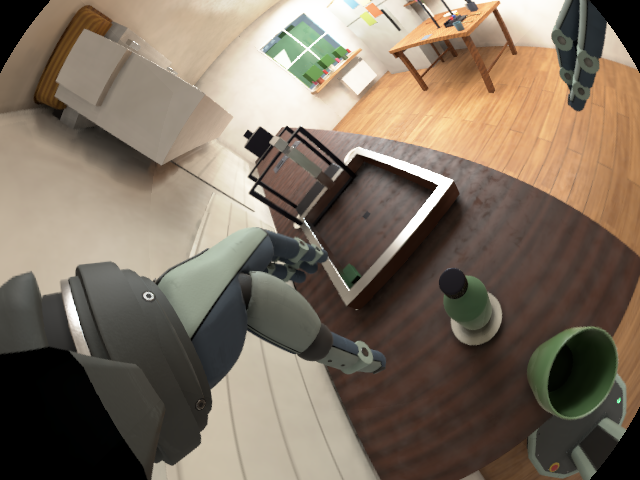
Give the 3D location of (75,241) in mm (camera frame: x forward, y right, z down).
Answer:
(316, -660, 4)

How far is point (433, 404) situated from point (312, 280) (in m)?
0.57

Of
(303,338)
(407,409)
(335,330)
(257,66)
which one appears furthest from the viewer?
(257,66)

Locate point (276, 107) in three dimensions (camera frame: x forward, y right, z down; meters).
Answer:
(3.428, -0.798, -2.431)

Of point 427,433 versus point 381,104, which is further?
point 381,104

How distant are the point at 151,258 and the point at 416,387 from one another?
79.0cm

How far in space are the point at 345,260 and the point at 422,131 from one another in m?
2.10

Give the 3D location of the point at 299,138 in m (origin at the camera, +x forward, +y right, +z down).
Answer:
(0.957, -0.098, -0.484)

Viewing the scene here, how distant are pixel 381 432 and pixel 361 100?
4715 mm

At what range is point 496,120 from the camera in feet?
4.27

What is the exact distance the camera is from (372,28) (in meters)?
2.34

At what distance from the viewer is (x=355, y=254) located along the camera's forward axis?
68.0cm

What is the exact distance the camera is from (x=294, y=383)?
1.403 ft

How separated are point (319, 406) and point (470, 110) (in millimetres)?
2592

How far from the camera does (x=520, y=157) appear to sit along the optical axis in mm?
1053

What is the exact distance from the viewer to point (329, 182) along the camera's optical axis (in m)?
0.84

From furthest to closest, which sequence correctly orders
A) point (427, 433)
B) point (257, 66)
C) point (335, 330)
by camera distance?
point (257, 66), point (335, 330), point (427, 433)

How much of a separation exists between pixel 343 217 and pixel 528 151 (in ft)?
5.27

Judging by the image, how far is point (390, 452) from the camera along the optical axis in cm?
29.1

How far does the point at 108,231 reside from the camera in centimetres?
44.6

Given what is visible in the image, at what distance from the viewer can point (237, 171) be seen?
2.29m

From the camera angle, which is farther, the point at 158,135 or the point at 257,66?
the point at 257,66

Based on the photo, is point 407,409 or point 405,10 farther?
point 405,10
